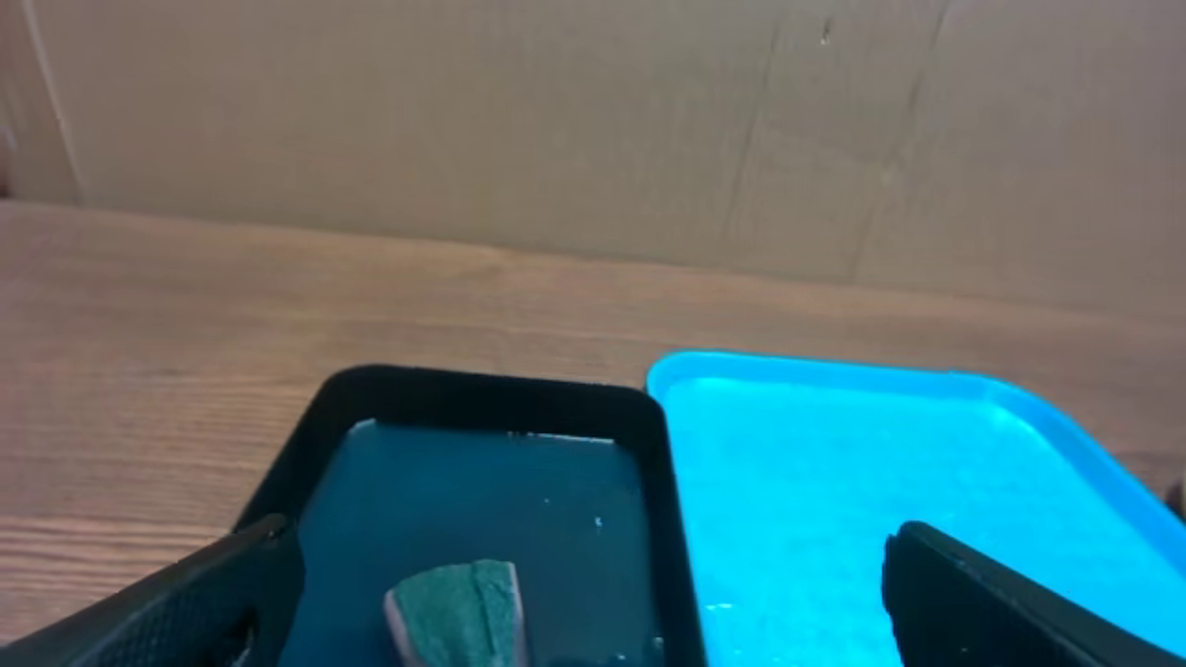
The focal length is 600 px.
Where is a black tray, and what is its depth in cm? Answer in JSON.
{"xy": [441, 469], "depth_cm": 32.6}
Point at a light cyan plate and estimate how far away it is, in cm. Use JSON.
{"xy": [829, 451], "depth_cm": 38.3}
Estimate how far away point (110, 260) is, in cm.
49.3
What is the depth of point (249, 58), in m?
0.53
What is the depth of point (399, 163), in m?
0.58
